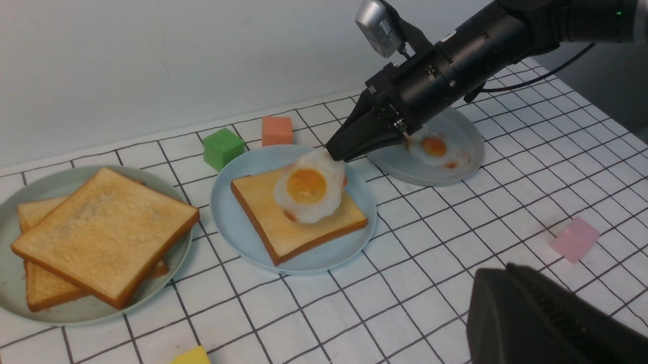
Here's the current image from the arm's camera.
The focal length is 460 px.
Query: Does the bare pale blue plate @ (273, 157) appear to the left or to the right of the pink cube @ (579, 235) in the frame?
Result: left
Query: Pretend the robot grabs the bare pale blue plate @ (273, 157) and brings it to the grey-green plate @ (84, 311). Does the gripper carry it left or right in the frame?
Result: left
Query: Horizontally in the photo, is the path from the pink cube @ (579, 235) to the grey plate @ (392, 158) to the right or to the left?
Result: left
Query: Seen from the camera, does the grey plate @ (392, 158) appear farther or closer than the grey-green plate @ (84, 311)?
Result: farther
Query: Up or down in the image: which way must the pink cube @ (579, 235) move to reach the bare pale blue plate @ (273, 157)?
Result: up
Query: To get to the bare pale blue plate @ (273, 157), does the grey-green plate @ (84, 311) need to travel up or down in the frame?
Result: up
